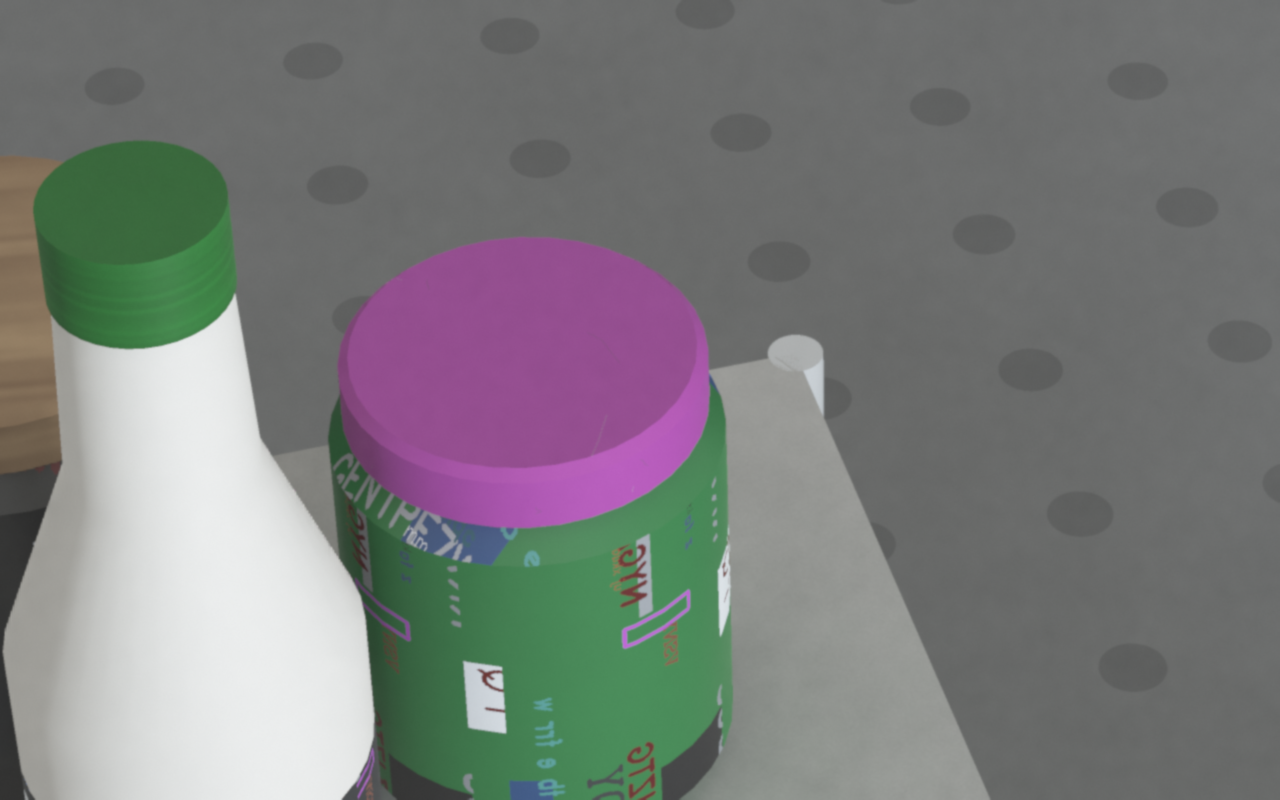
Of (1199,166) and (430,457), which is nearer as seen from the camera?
(430,457)

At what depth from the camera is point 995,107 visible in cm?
151.6

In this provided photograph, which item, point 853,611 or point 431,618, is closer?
point 431,618

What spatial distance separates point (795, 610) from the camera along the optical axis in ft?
3.433

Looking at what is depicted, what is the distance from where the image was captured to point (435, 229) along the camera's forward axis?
4.863ft

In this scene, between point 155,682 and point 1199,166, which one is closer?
point 155,682

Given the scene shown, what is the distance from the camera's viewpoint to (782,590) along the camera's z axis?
1.051 metres

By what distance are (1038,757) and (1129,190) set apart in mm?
231

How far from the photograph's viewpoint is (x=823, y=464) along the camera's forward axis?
3.539 ft

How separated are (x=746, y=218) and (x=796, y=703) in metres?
0.469

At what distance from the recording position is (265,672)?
0.825 metres

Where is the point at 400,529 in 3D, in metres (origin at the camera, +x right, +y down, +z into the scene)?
(-0.044, 0.024, 0.948)

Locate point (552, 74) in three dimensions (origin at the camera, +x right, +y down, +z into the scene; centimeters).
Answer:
(-2.6, -9.7, 153.5)

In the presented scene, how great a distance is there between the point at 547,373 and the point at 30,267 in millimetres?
98

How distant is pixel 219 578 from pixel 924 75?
73.9cm

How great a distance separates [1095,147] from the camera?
150.1 cm

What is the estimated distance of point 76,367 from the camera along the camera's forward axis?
2.608 ft
